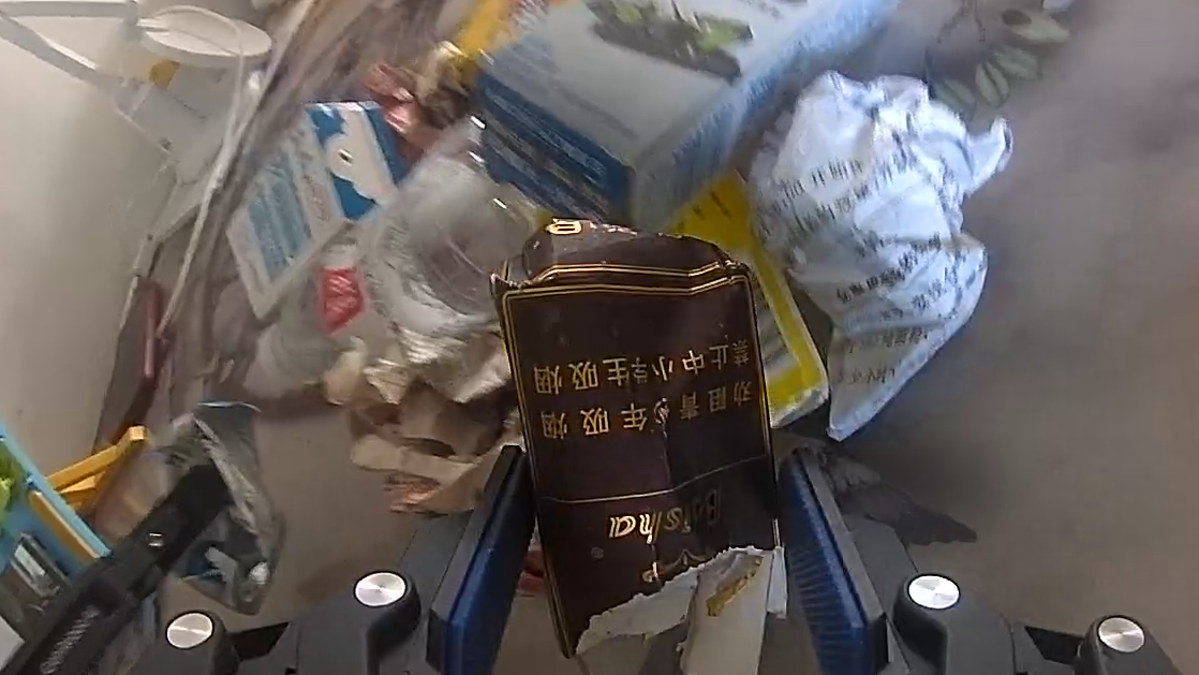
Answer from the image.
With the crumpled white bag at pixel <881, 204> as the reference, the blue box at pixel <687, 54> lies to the left in the picture.
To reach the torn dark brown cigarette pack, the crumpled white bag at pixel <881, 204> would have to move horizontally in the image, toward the left.
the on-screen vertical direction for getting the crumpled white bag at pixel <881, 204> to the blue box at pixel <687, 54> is up
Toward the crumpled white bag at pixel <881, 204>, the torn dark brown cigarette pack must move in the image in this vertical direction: up.
